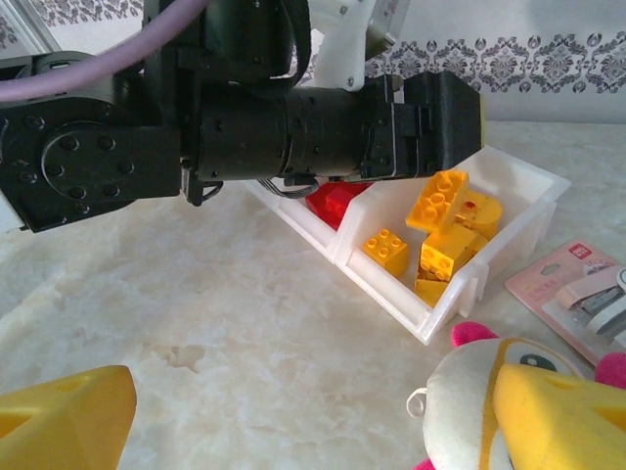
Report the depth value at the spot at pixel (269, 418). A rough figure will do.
0.33 m
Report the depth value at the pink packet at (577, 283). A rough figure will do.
0.32 m
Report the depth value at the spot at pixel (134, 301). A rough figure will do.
0.45 m
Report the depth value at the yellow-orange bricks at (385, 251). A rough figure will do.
0.36 m
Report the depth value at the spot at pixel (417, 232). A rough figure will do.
0.42 m
